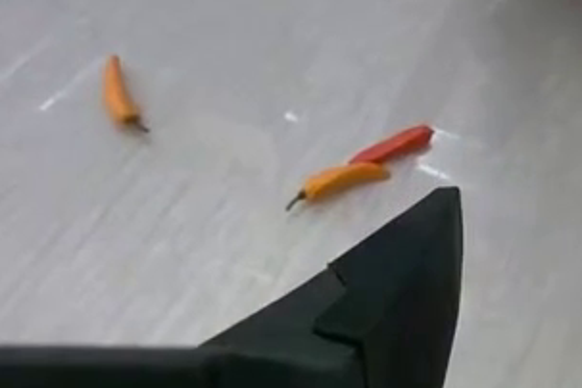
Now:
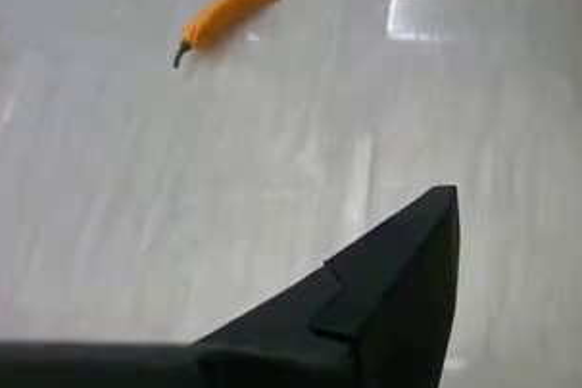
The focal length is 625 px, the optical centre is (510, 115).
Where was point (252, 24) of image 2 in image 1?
[359, 193]
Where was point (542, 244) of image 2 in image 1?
out of view
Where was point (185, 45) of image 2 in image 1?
[301, 194]
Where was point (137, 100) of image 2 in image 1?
[245, 225]
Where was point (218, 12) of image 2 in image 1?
[337, 176]
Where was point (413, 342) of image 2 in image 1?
on the gripper
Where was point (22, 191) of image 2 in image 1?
[126, 269]
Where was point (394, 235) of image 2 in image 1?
on the gripper
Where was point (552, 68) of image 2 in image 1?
out of view
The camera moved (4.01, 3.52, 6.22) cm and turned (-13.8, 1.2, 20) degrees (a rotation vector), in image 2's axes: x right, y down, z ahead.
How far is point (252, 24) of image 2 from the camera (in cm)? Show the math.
In image 1: (359, 193)
Lens distortion: small
Corrected for the turn = (359, 193) rotated by (13.8, -1.2, -20) degrees = (357, 94)
Disparity in x = 357 - 252 = 105 px
Pixels from centre = 357 - 510 = -153 px
Depth = (focal length * move right - pixels from centre * move ahead) / disparity = (625 * 4.01 - (-153) * 6.22) / 105 = (2506.25 - (-951.66)) / 105 = 3457.91 / 105 = 32.9 cm
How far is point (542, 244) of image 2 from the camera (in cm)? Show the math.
In image 1: out of view, so can't triangulate
Depth by eye: about 28.6 cm
